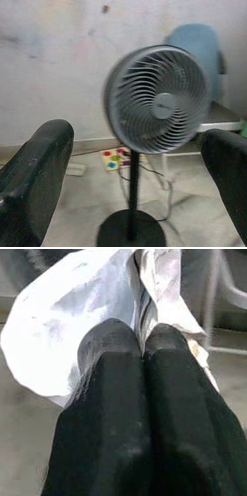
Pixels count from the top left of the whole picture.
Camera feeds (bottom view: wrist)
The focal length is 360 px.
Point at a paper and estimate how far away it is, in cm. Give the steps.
Position in the image: (96, 302)
Edges: (1, 332), (180, 288)
Size in pixels = sqrt((180 - 1)^2 + (332 - 288)^2) = 184 px
Physical size ≈ 6.2 cm
Distance from the camera = focal length * physical size / size in pixels = 360 * 6.2 / 184 = 12.1 cm
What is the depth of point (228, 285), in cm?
86.0
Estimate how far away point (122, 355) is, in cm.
7.3
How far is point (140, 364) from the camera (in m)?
0.075
